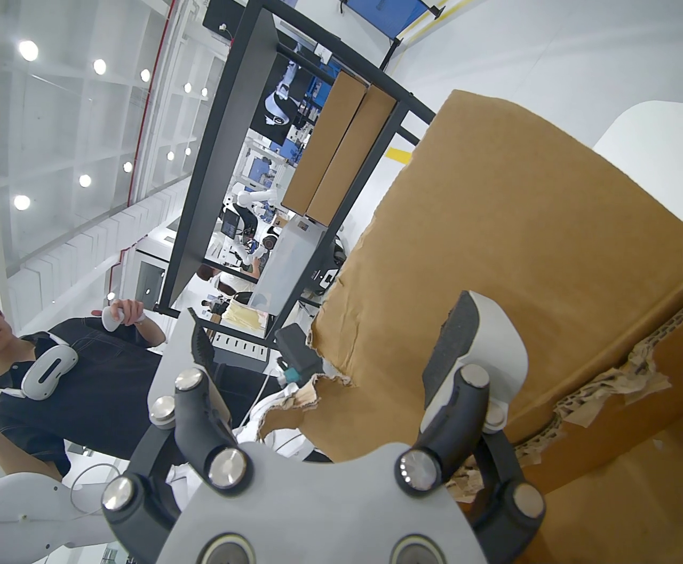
1. how far away is pixel (219, 196) from the camera in this shot
Answer in a sentence.
Seen from the camera, pixel (219, 196) lies at a depth of 0.769 meters.
2. how far away is pixel (459, 224) from the camera in this shot
Answer in a sentence.
Seen from the camera, pixel (459, 224) lies at a depth of 0.133 meters.
3. how far away is pixel (490, 411) from the camera in this shot
Answer in a sentence.
Seen from the camera, pixel (490, 411) lies at a depth of 0.076 meters.
